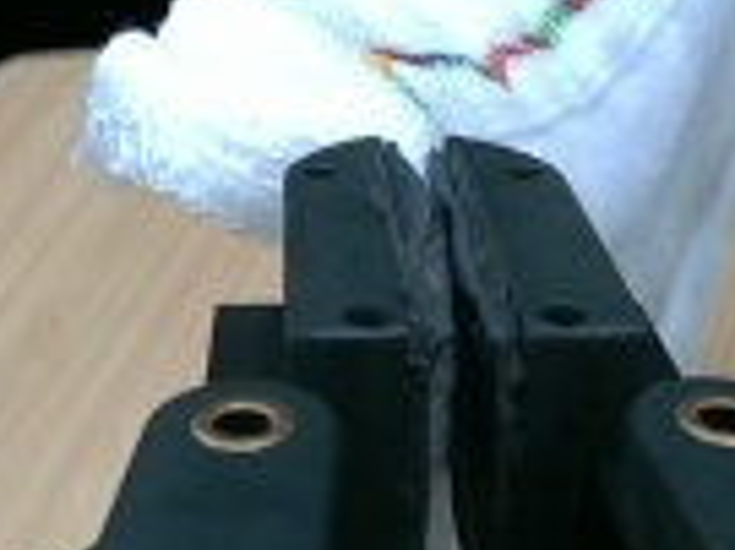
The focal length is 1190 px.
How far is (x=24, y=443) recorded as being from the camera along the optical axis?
18.42 inches

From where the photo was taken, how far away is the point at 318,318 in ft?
0.282

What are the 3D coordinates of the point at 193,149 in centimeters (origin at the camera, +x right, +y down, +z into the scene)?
(-2.0, -1.4, 13.2)

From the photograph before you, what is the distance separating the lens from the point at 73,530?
42.5cm

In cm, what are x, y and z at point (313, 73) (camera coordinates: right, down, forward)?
(-0.6, -2.3, 13.4)

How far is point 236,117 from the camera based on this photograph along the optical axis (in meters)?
0.132

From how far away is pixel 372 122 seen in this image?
127 mm

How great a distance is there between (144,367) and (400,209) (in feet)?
1.294

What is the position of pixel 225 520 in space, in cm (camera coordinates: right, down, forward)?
(-0.8, 1.4, 6.7)

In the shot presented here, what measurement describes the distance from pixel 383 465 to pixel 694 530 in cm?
2.6

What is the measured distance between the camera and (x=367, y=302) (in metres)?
0.088

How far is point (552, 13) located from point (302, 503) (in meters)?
0.097

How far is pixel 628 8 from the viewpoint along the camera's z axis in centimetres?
15.6

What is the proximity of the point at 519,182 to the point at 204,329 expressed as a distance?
39.9 centimetres

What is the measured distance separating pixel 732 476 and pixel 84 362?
17.75 inches

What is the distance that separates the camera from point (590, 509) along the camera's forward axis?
85 mm

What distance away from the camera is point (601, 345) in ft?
0.272

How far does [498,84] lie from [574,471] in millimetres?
67
